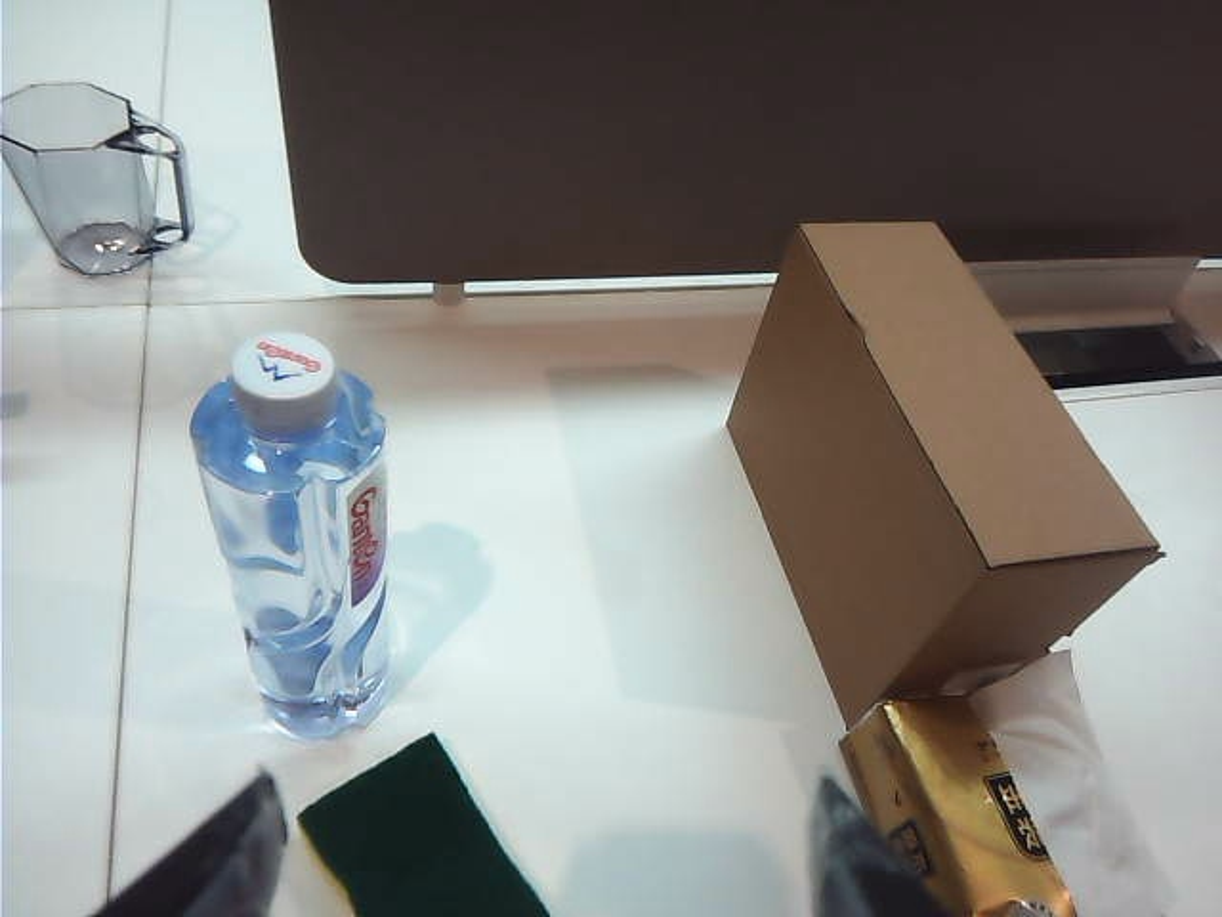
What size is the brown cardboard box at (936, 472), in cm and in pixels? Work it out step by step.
Physical size: about 25.5 cm
Endpoints: (839, 224), (1011, 661)
Size in pixels = sqrt((1011 - 839)^2 + (661 - 224)^2) = 470 px
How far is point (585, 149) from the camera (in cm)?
57.6
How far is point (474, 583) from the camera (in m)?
0.508
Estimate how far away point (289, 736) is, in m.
0.433
